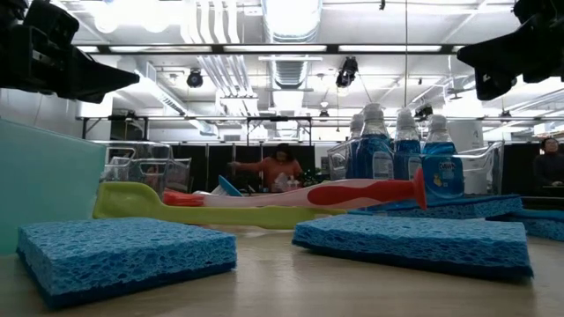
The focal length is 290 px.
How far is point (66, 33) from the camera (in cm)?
39.1
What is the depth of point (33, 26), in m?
0.35
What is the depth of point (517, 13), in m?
0.37
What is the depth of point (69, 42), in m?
0.40
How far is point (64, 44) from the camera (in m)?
0.40
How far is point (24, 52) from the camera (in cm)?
29.6
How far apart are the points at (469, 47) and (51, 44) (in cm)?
52.2
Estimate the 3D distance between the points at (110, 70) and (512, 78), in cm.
51.0
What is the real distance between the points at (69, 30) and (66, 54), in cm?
6.7
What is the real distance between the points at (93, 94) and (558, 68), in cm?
57.4
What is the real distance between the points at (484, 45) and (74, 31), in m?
0.53
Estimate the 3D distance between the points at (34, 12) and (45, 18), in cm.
1.3
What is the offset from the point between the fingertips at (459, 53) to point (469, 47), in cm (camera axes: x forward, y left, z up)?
-0.7, -0.7, 0.4
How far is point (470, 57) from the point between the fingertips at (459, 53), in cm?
1.4
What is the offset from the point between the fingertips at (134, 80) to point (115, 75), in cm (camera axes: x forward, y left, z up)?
-1.3, 1.8, 0.4
